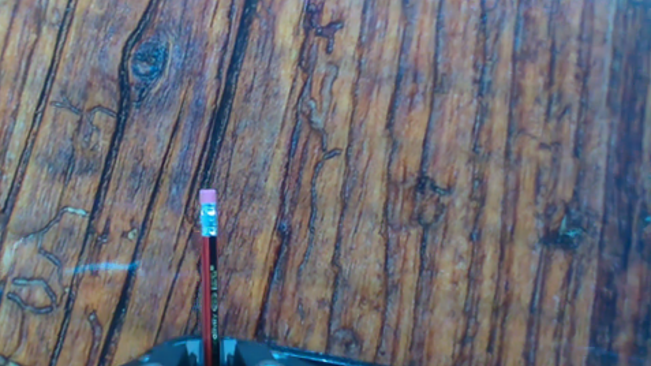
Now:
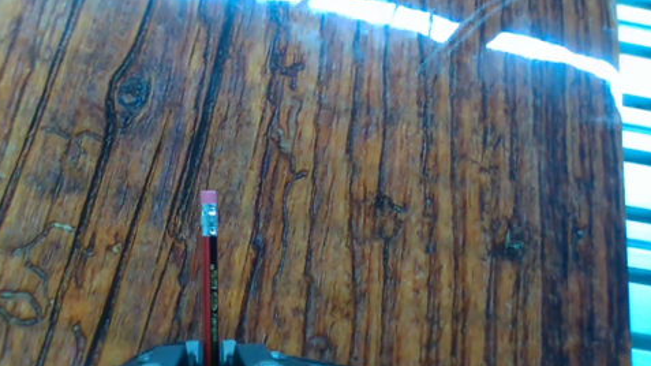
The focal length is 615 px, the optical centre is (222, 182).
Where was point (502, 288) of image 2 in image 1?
[551, 280]
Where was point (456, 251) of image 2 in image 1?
[503, 239]
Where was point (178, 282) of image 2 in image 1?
[196, 270]
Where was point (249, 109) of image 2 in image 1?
[277, 78]
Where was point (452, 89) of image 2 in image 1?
[515, 50]
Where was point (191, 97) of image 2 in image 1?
[213, 65]
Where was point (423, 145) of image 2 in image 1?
[476, 117]
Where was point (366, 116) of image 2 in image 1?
[412, 84]
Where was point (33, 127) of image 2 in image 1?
[42, 102]
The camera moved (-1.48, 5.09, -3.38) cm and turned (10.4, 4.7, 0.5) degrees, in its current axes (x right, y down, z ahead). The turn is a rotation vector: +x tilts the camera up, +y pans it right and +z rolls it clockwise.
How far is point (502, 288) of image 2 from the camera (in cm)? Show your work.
In image 1: (551, 280)
Lens distortion: small
Corrected for the turn = (551, 280) rotated by (-10.4, -4.7, -0.5) degrees = (503, 390)
Shift in y = 390 - 288 = 102 px
Pixels from centre = 390 - 182 = 208 px
Depth = (focal length * move down - pixels from centre * move ahead) / shift = (615 * 5.09 - 208 * (-3.38)) / 102 = (3130.35 - (-703.04)) / 102 = 3833.39 / 102 = 37.6 cm
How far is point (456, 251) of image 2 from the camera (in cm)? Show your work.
In image 1: (503, 239)
Lens distortion: small
Corrected for the turn = (503, 239) rotated by (-10.4, -4.7, -0.5) degrees = (453, 349)
Shift in y = 349 - 251 = 98 px
Pixels from centre = 349 - 182 = 167 px
Depth = (focal length * move down - pixels from centre * move ahead) / shift = (615 * 5.09 - 167 * (-3.38)) / 98 = (3130.35 - (-564.46)) / 98 = 3694.81 / 98 = 37.7 cm
